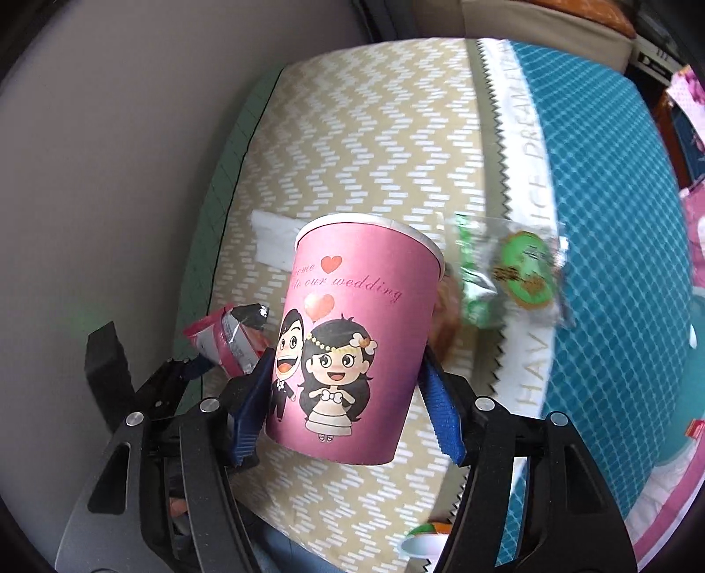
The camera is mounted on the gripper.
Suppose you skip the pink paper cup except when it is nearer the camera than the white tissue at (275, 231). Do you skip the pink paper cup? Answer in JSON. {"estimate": "no"}
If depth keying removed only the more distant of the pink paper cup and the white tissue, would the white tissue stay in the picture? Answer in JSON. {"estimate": "no"}
